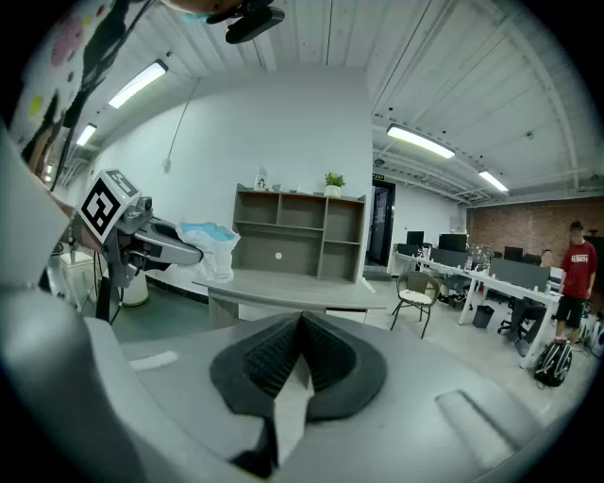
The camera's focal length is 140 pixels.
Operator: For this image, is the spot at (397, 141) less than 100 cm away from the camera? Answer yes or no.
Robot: No.
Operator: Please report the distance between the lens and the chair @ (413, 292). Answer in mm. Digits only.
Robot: 1570
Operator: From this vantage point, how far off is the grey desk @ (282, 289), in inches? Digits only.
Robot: 29.5
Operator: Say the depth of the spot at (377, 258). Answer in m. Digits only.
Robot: 4.115
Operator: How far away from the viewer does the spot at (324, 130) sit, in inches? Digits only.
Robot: 38.9
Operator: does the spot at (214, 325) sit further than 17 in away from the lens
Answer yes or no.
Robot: Yes.
